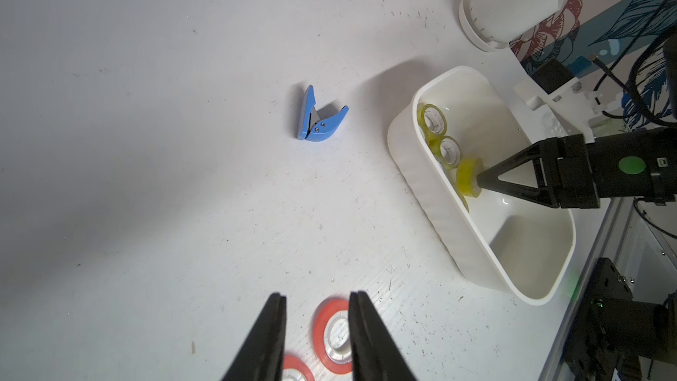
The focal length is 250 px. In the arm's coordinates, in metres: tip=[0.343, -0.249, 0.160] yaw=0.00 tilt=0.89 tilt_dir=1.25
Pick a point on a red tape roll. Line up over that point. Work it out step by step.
Red tape roll: at (340, 304)
Where the gripper would land: (259, 277)
Offset right in the picture ≈ 0.078 m
Offset up in the picture ≈ -0.024 m
Picture right, in the arm's axes = (cos(yaw), sin(yaw)) = (cos(0.00), sin(0.00)) = (1.000, 0.000)
Picture up, in the arm's axes = (-sin(yaw), cos(yaw)) = (0.000, 1.000)
Move = offset right × picture right + offset up × picture up = 0.078 × (1.000, 0.000) + (-0.024) × (0.000, 1.000) = (0.078, -0.024) m
New position = tip + move = (0.343, -0.249) + (0.078, -0.024) = (0.421, -0.273) m
Length of the move = √(0.078² + (-0.024)²) = 0.082 m
Lined up already (within 0.02 m)? 0.082 ≥ 0.02, so no
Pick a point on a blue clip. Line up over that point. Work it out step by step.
Blue clip: at (317, 129)
Where the gripper would land: (259, 277)
Offset right in the picture ≈ 0.045 m
Offset up in the picture ≈ 0.134 m
Picture right, in the arm's axes = (cos(yaw), sin(yaw)) = (cos(0.00), sin(0.00)) = (1.000, 0.000)
Picture up, in the arm's axes = (-sin(yaw), cos(yaw)) = (0.000, 1.000)
Move = offset right × picture right + offset up × picture up = 0.045 × (1.000, 0.000) + 0.134 × (0.000, 1.000) = (0.045, 0.134) m
New position = tip + move = (0.343, -0.249) + (0.045, 0.134) = (0.388, -0.115) m
Length of the move = √(0.045² + 0.134²) = 0.141 m
Lined up already (within 0.02 m)? 0.141 ≥ 0.02, so no
